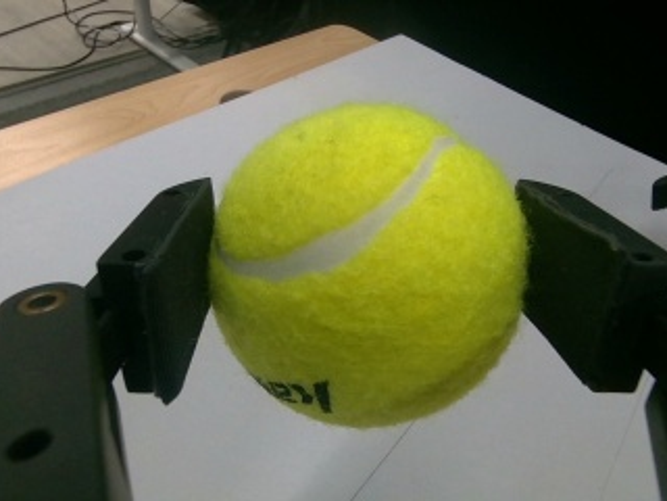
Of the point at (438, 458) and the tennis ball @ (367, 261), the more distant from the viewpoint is the point at (438, 458).
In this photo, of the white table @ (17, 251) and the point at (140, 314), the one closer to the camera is the point at (140, 314).
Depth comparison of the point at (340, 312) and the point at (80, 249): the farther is the point at (80, 249).
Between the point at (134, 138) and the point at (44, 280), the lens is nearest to the point at (44, 280).
